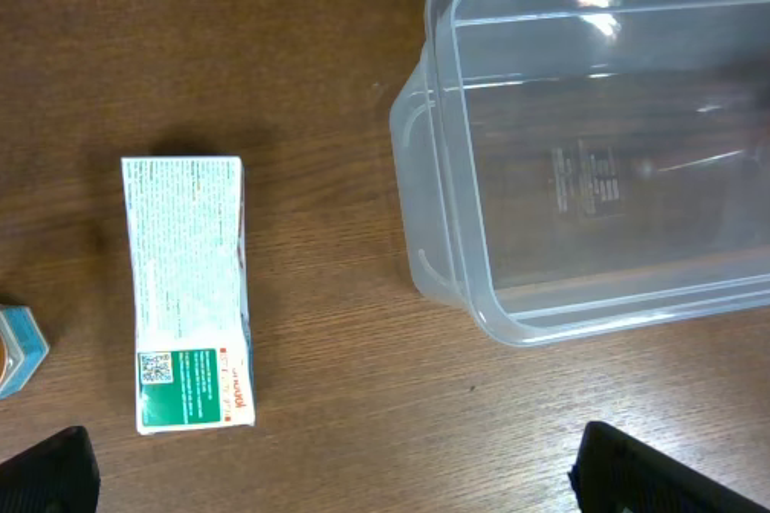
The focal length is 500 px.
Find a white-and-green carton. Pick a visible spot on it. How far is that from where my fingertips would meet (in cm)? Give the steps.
Where the fingertips would meet: pixel (336, 451), depth ~ 9.5 cm
White-and-green carton: pixel (184, 191), depth ~ 21.4 cm
Forward = object depth - fingertip depth = 21.4 - 9.5 = 11.9 cm
Right of the fingertips ~ -6.7 cm
Down from the fingertips ~ -7.0 cm
Straight-line distance = sqrt(forward**2 + right**2 + down**2) = sqrt(11.9**2 + (-6.7)**2 + (-7.0)**2) = 15.3 cm
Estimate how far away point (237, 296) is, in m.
0.218
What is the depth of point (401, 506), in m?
0.260
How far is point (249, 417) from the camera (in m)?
0.220
